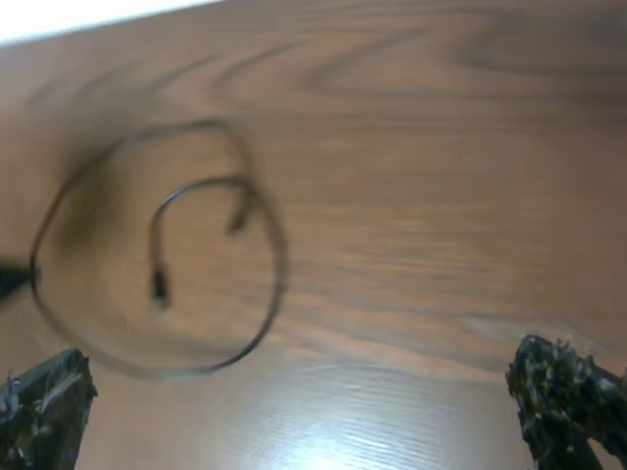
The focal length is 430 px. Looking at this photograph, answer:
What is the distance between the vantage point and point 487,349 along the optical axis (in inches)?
12.35

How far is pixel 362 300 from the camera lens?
0.35 meters

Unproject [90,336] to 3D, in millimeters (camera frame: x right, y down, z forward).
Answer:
(-241, 110, 443)

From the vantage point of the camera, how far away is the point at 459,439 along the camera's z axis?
310 mm

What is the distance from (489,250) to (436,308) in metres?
0.06

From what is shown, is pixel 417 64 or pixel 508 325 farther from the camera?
pixel 417 64

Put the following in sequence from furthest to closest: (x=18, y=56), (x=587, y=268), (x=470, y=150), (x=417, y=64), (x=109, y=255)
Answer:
(x=18, y=56), (x=109, y=255), (x=417, y=64), (x=470, y=150), (x=587, y=268)

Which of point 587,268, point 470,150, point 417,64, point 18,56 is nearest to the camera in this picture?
point 587,268

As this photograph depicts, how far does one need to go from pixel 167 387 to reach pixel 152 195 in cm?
19.7

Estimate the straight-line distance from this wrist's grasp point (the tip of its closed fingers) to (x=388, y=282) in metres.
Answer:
0.26

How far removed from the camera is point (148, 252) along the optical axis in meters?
0.43

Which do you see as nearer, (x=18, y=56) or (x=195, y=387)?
(x=195, y=387)

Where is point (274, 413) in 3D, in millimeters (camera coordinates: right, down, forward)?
(-33, 152, 360)

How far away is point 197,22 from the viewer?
45.9 centimetres

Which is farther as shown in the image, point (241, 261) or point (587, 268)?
point (241, 261)

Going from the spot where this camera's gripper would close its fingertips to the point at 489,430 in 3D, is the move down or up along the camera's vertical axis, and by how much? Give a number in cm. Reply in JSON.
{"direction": "down", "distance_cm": 10.3}

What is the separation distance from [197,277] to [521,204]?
0.29m

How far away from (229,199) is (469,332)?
0.792 ft

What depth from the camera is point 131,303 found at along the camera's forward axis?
1.414 ft

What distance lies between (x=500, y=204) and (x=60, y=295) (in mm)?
462

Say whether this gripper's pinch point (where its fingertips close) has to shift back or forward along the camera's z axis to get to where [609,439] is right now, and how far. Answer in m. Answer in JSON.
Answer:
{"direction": "back", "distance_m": 0.028}

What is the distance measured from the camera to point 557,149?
0.32 meters

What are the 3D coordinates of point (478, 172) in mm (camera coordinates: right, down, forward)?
(127, -48, 335)

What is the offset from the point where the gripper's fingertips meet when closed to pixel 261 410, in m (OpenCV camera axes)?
(-0.039, 0.118, 0.269)

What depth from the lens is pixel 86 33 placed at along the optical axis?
20.56 inches

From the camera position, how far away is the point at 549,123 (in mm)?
323
